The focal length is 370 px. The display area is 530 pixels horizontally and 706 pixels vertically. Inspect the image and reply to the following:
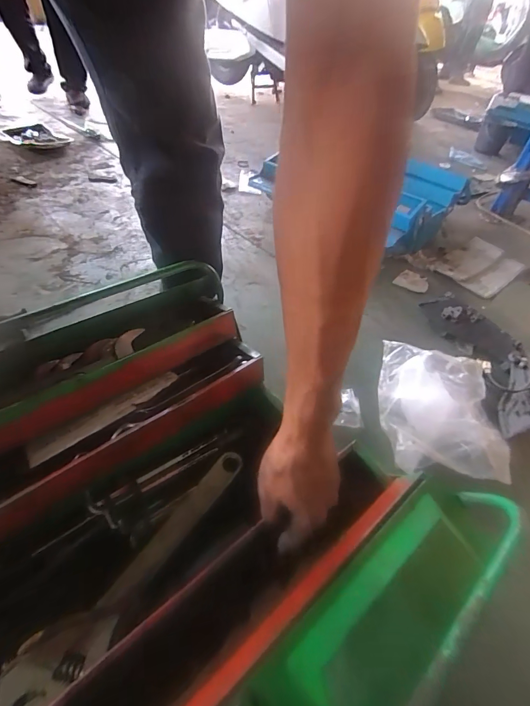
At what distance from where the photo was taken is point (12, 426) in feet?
1.461

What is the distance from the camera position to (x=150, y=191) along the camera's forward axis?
0.494 metres

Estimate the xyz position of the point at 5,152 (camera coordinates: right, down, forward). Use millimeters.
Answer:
(-1097, -849, 1480)

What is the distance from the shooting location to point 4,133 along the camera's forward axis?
60.38 inches

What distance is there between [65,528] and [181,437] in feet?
0.598

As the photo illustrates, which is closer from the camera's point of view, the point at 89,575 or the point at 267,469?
the point at 267,469

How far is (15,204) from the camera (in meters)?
1.127

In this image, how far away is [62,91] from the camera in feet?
6.914

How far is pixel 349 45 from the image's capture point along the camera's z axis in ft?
0.584

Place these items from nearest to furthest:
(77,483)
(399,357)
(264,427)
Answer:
(77,483), (264,427), (399,357)

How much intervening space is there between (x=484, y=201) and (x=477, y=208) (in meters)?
0.038

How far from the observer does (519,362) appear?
836mm

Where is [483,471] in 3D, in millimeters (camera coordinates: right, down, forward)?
(352, 191, 623)

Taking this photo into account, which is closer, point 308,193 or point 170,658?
point 308,193

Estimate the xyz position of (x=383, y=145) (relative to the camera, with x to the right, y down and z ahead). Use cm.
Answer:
(6.6, -11.7, 20.7)

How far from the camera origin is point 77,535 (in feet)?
1.525

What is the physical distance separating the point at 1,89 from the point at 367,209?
2541 millimetres

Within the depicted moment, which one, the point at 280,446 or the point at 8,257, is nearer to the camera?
the point at 280,446

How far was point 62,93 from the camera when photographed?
211.1 cm

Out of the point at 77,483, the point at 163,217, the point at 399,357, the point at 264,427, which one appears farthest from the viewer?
the point at 399,357

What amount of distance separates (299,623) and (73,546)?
1.009 ft

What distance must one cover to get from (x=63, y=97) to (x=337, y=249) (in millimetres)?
2703

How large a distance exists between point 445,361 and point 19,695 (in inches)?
31.79
